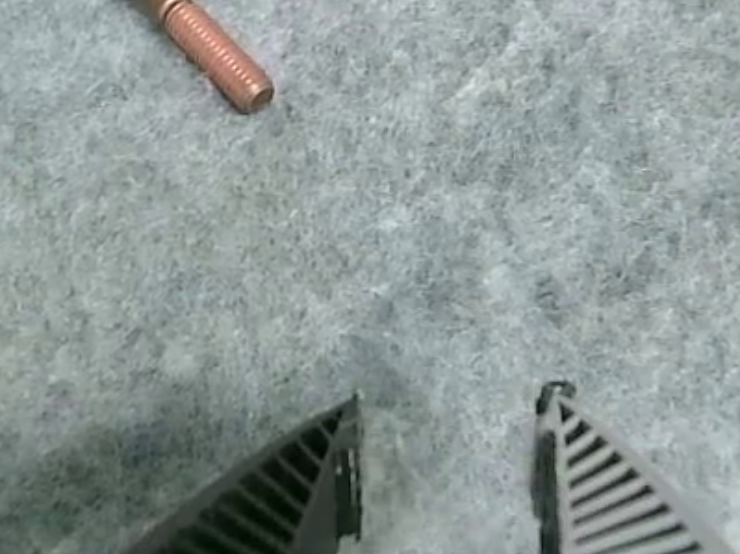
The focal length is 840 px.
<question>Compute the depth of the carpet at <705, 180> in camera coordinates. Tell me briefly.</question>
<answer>0.171m, roughly.</answer>
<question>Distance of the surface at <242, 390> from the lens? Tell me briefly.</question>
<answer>Roughly 0.169m.</answer>
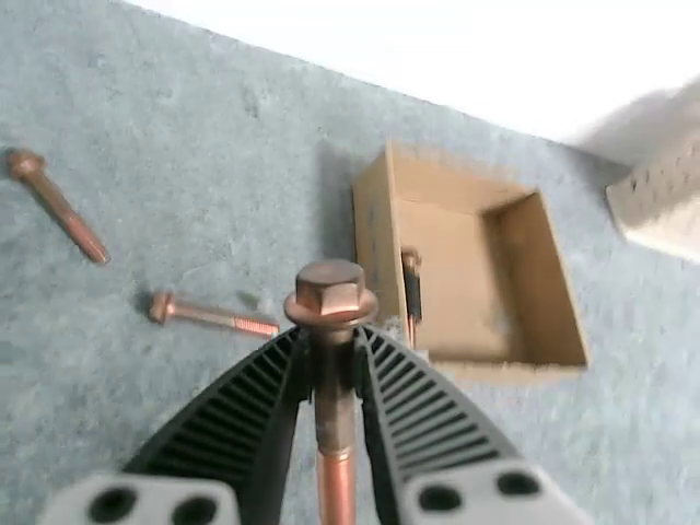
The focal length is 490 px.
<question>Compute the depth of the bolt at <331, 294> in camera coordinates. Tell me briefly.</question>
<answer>0.110m, roughly.</answer>
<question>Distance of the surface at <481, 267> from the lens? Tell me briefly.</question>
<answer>Roughly 0.408m.</answer>
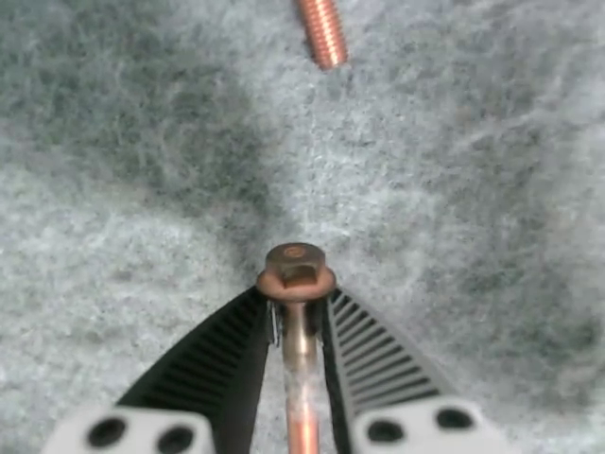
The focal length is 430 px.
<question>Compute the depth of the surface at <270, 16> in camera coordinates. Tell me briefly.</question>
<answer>0.116m, roughly.</answer>
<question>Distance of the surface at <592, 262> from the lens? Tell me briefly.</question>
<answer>Roughly 0.142m.</answer>
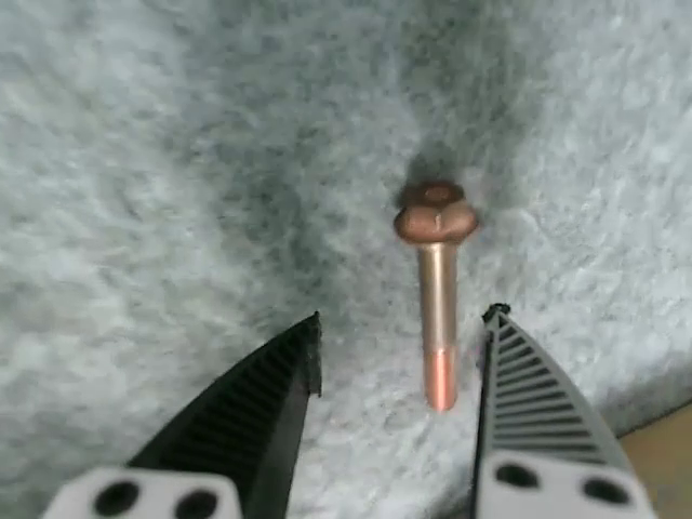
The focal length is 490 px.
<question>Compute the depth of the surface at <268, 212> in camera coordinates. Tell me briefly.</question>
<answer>0.115m, roughly.</answer>
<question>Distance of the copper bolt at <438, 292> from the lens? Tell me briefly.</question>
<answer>Roughly 0.130m.</answer>
